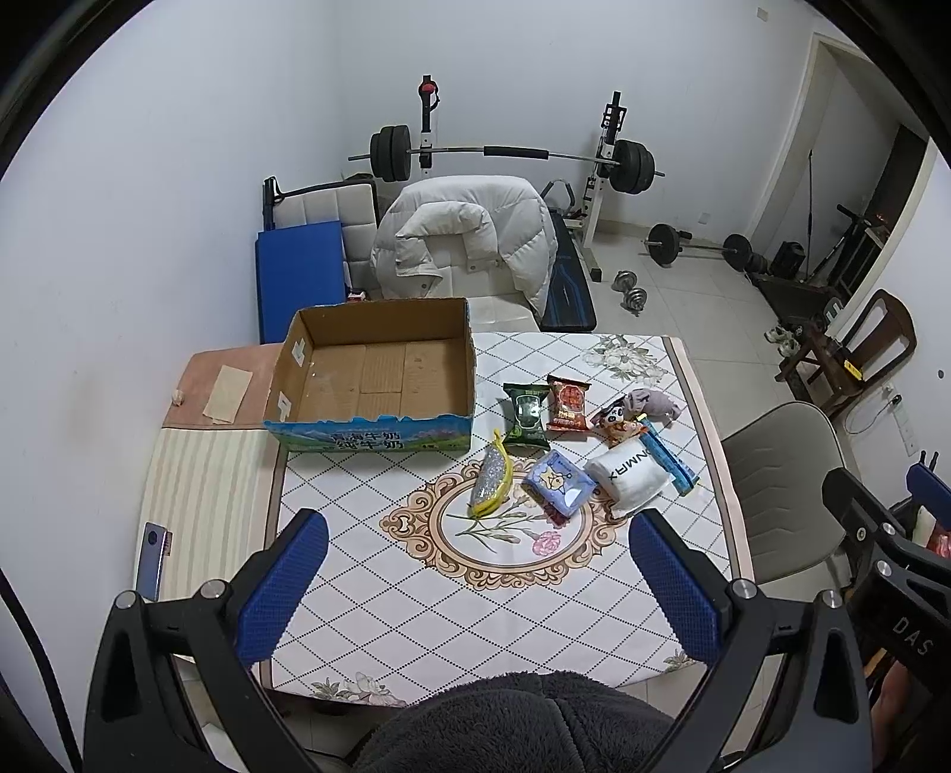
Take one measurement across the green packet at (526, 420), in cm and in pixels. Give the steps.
Physical size ≈ 10.2 cm
Edge pixels: (526, 385), (526, 446)
Apparent size = 446 − 385 = 61 px
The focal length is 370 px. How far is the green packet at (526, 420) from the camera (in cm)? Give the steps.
Distance = focal length × physical size / apparent size = 370 × 10.2 / 61 = 61.9 cm
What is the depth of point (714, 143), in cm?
154.2
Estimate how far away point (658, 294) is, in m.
1.891
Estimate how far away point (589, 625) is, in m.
0.432
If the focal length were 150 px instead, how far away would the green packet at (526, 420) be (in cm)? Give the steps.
Distance = focal length × physical size / apparent size = 150 × 10.2 / 61 = 25.1 cm
